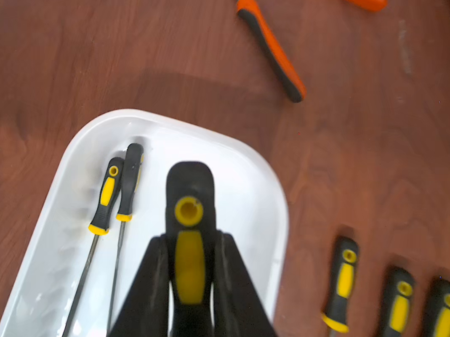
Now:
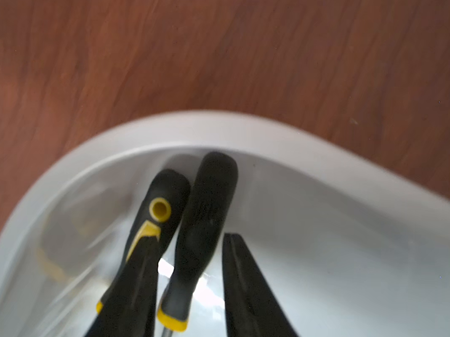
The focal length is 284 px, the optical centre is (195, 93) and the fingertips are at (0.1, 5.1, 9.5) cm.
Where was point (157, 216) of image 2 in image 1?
[112, 174]
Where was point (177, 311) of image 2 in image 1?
[125, 211]
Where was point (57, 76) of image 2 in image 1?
[62, 130]
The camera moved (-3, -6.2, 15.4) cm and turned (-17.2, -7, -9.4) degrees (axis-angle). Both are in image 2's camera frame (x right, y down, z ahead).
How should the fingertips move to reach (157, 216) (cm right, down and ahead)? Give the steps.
Same point in image 1: (112, 174)
Lens distortion: small
With the camera's turn undone = (112, 174) rotated by (17.2, 7, 9.4) degrees = (146, 75)
Disparity in y = 75 - 216 = -141 px
Pixels from centre = 75 - 93 = -18 px
Depth = (focal length · move down - pixels from centre · move ahead) / disparity = (284 · (-6.2) - (-18) · 15.4) / (-141) = (-1760.8 - (-277.2)) / (-141) = -1483.6 / (-141) = 10.5 cm
Right of the camera ≈ -1.4 cm
Down from the camera ≈ 4.3 cm
From the fingertips = (right, down, depth) - fingertips = (-1.4, 4.3, 10.5) - (0.1, 5.1, 9.5) = (-1.5, -0.8, 1.0) cm
Would closing now pinch that exact spot? maybe
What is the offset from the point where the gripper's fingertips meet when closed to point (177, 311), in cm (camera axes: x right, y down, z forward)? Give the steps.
Same point in image 1: (125, 211)
Lens distortion: small
With the camera's turn undone = (125, 211) rotated by (17.2, 7, 9.4) degrees = (154, 109)
Disparity in y = 109 - 311 = -202 px
Pixels from centre = 109 - 93 = 16 px
Depth = (focal length · move down - pixels from centre · move ahead) / disparity = (284 · (-6.2) - 16 · 15.4) / (-202) = (-1760.8 - 246.4) / (-202) = -2007.2 / (-202) = 9.9 cm
Right of the camera ≈ -0.6 cm
Down from the camera ≈ 7.2 cm
From the fingertips = (right, down, depth) - fingertips = (-0.6, 7.2, 9.9) - (0.1, 5.1, 9.5) = (-0.7, 2.1, 0.4) cm
Would closing now pinch that exact spot? no
